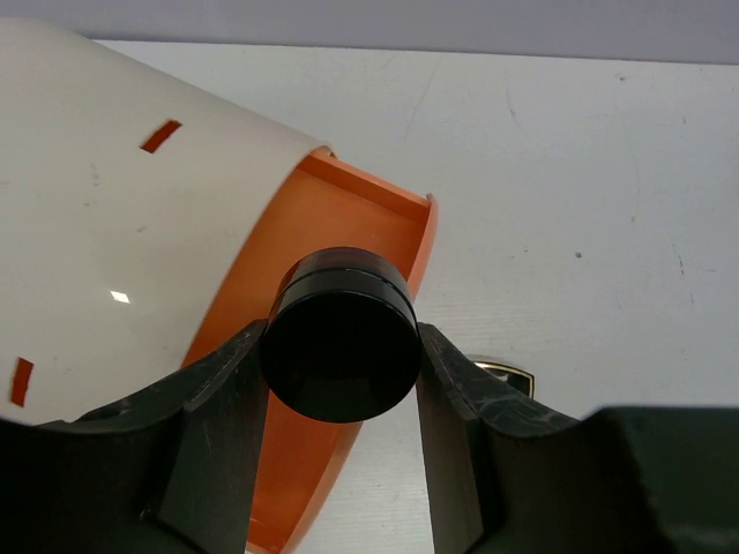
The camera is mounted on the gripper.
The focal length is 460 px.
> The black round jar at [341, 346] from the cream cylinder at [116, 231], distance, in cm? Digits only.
11.1
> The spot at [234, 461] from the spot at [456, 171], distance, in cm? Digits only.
40.9
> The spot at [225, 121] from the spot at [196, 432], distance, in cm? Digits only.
17.2
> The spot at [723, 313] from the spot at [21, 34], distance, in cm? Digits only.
60.8
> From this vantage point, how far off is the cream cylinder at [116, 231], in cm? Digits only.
17.8
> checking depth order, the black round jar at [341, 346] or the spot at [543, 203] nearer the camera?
black round jar at [341, 346]
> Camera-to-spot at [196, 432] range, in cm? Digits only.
7.8
